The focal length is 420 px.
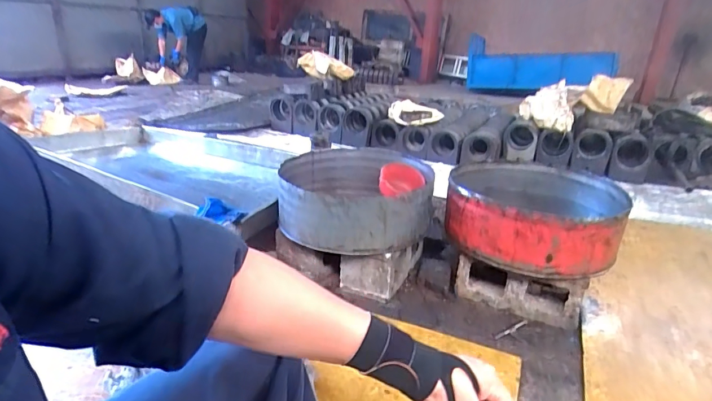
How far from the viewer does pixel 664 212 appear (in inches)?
84.19

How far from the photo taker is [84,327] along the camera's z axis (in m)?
0.275

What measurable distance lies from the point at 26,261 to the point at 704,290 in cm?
185.5

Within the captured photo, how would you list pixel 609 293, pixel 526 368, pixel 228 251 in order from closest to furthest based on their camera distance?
pixel 228 251 → pixel 526 368 → pixel 609 293

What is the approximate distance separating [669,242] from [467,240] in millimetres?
1134

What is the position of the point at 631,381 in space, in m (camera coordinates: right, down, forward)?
(0.704, 0.462, 1.079)

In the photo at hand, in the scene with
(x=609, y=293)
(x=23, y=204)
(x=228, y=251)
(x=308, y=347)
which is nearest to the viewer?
(x=23, y=204)

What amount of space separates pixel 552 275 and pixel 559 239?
0.448 feet

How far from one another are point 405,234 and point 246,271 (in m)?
1.005

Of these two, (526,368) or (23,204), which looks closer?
(23,204)

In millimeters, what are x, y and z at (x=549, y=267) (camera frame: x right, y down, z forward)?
(550, 192, 1204)

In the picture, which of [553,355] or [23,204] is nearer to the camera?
[23,204]

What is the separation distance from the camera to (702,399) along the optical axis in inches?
41.28

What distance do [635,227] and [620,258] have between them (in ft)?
1.280

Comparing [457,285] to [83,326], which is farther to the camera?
[457,285]

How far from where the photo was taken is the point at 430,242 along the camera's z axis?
1687 millimetres

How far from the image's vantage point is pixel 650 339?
1229mm

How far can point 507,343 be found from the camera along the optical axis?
1215 millimetres

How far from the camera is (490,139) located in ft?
9.178

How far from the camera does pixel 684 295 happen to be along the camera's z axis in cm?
140.6

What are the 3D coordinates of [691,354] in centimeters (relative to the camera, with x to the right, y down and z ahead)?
(94.1, 43.1, 118.6)

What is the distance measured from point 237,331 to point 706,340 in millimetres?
1455

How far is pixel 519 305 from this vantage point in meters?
1.334
